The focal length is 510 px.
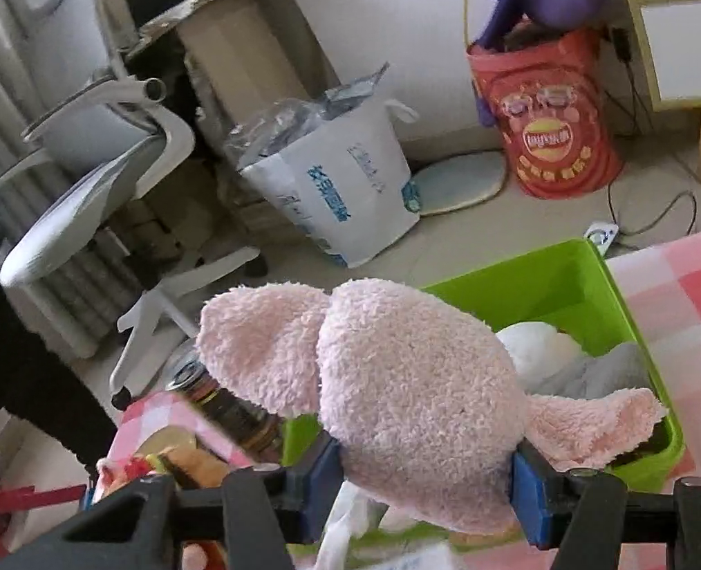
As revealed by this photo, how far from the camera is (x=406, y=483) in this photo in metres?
0.123

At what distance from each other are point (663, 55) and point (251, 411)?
0.822m

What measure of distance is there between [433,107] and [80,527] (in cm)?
132.5

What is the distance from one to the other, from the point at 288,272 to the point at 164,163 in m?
0.431

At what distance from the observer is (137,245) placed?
164.1cm

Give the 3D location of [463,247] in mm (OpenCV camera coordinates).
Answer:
(236, -81, 1069)

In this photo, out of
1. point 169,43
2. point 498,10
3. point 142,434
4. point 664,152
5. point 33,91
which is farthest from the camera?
point 33,91

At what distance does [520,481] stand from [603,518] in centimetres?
3.9

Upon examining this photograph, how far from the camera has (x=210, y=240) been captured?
1.764 meters

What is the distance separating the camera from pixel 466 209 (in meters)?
1.165

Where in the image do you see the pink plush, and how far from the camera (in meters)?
(417, 400), 0.123 meters

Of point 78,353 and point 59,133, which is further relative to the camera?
point 78,353

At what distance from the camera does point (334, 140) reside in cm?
106.5

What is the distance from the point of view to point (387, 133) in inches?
44.42

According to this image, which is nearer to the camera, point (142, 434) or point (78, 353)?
point (142, 434)

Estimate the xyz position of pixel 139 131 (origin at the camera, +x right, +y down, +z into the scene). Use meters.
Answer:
(-0.488, -0.354, 1.079)

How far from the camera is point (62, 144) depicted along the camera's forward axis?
1.243m

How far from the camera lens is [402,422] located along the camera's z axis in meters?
0.123
